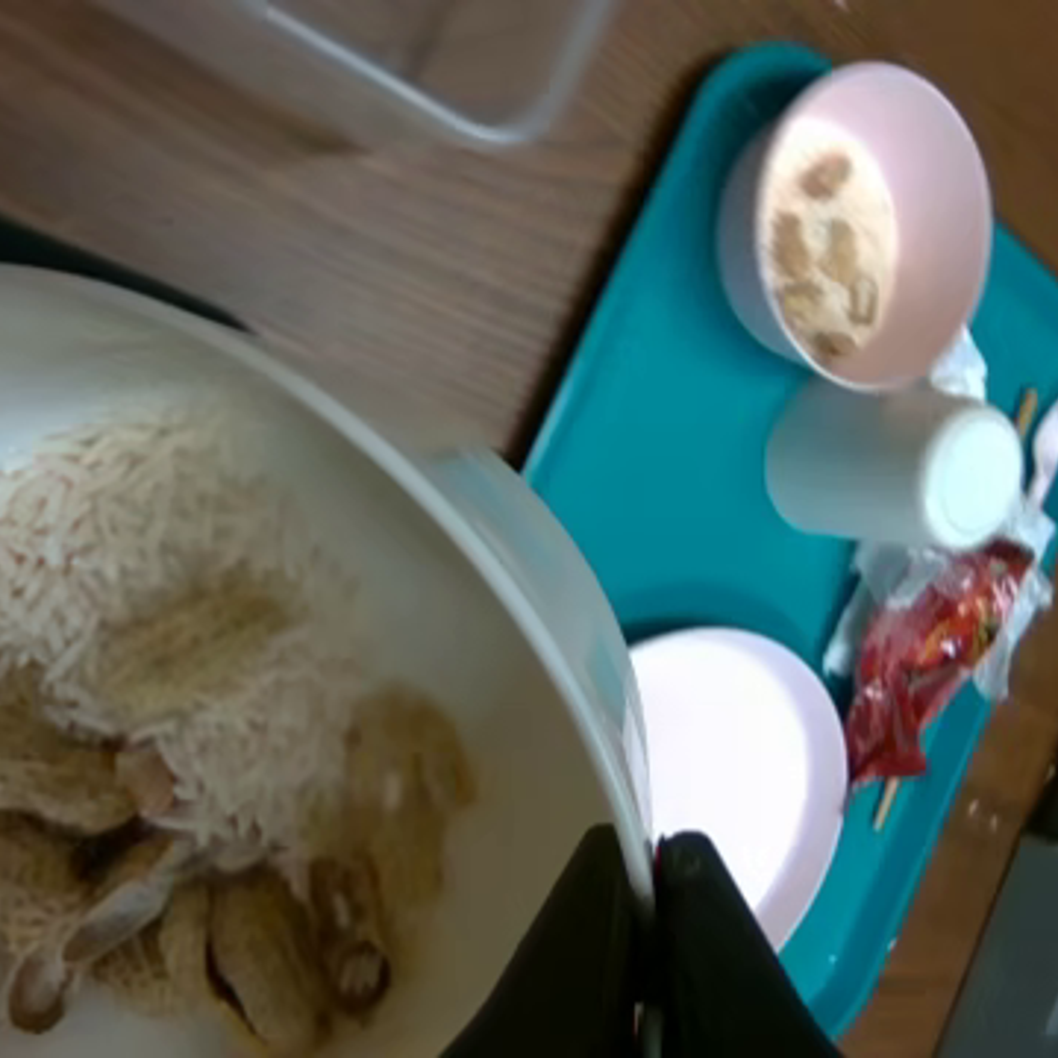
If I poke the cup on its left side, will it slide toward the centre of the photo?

no

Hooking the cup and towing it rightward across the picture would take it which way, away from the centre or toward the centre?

away from the centre

